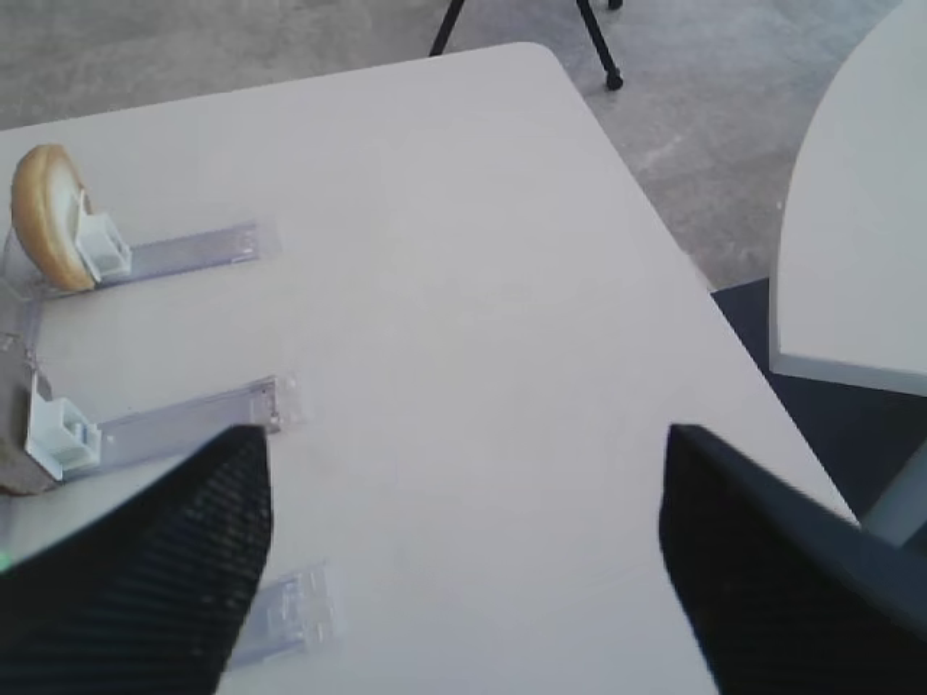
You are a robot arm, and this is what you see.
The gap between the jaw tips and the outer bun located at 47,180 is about 41 centimetres.
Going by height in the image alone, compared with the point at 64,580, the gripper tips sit higher.
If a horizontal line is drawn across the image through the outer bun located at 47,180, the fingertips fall below it.
